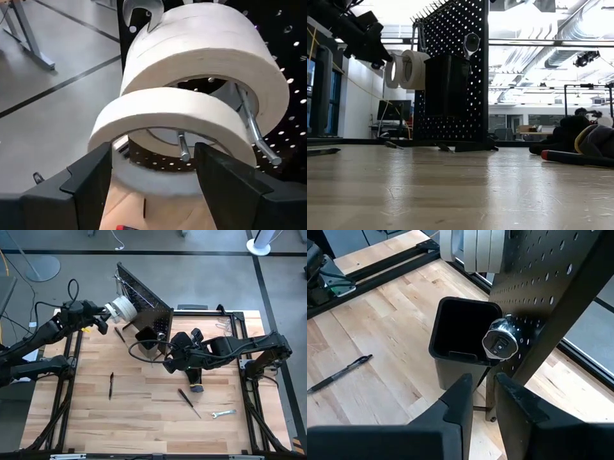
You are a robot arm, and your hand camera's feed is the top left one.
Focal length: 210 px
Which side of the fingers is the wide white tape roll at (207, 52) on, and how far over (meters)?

Right: 0.028 m.

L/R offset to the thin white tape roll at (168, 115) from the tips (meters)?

Right: 0.004 m.

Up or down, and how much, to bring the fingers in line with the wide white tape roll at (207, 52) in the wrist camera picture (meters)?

Up: 0.050 m.

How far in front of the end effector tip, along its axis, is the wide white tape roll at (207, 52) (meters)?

0.024 m.

